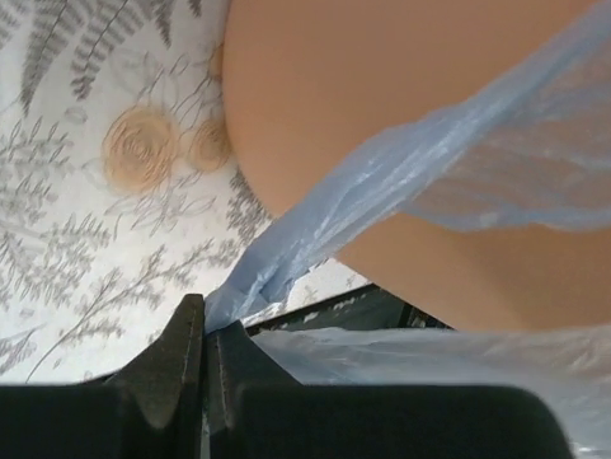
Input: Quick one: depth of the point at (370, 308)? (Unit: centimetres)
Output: 45.7
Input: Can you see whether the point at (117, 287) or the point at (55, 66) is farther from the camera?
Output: point at (117, 287)
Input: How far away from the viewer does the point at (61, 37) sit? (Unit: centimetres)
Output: 18.2
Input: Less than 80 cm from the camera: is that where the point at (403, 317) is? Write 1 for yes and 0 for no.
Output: 1
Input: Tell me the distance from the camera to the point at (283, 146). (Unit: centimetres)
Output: 23.1
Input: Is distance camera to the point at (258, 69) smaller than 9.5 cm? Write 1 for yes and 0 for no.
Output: 0
